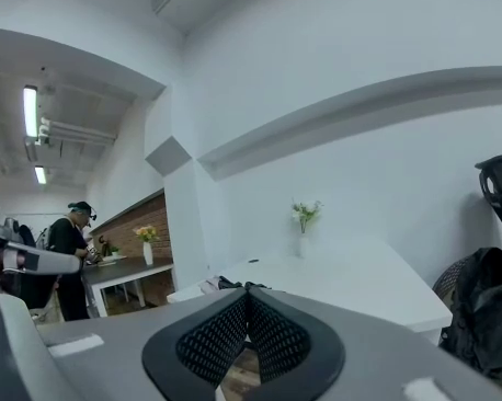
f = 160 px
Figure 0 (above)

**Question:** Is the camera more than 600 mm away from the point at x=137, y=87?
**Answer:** Yes

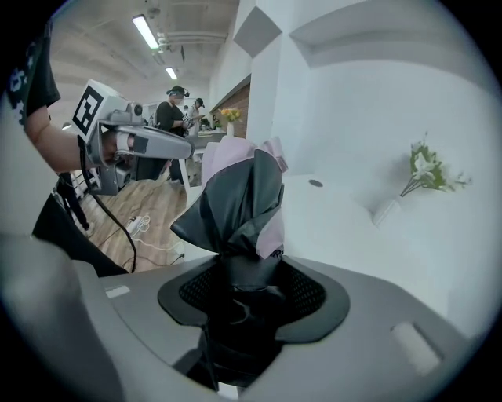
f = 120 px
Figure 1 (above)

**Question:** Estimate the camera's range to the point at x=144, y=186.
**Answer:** ~1686 mm

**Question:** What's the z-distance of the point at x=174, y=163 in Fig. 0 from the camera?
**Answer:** ~1158 mm

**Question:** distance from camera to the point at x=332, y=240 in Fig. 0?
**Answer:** ~789 mm

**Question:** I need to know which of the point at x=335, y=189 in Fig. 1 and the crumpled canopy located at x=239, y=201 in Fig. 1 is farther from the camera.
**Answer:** The point at x=335, y=189 in Fig. 1

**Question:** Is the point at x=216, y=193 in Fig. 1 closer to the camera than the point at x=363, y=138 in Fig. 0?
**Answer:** Yes

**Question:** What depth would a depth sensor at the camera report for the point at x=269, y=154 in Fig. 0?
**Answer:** ~992 mm

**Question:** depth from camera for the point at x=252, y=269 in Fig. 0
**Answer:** ~755 mm

